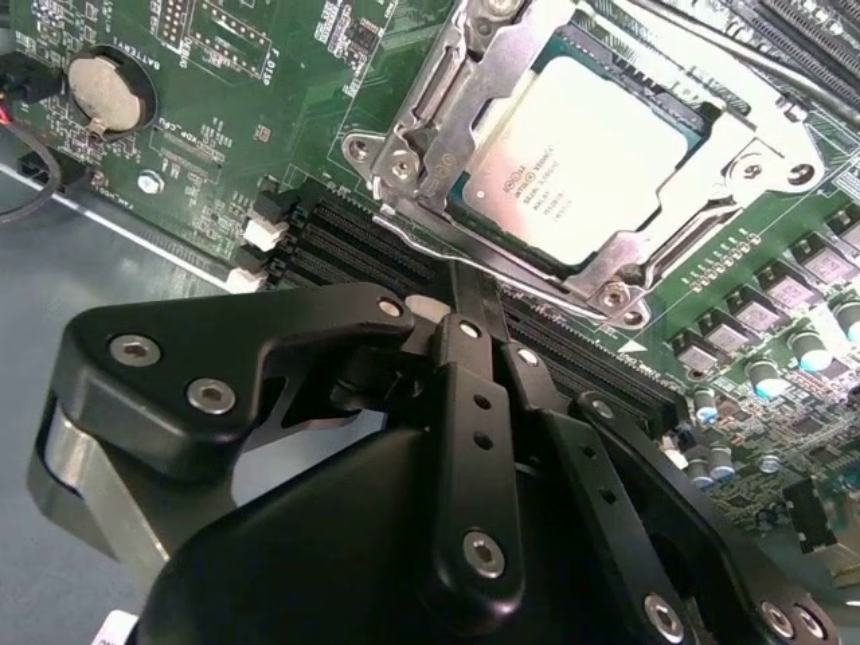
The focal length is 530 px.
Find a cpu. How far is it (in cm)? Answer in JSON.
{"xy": [579, 153], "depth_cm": 12.7}
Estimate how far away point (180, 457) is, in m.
0.066
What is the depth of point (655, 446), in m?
0.111
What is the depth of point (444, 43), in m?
0.120
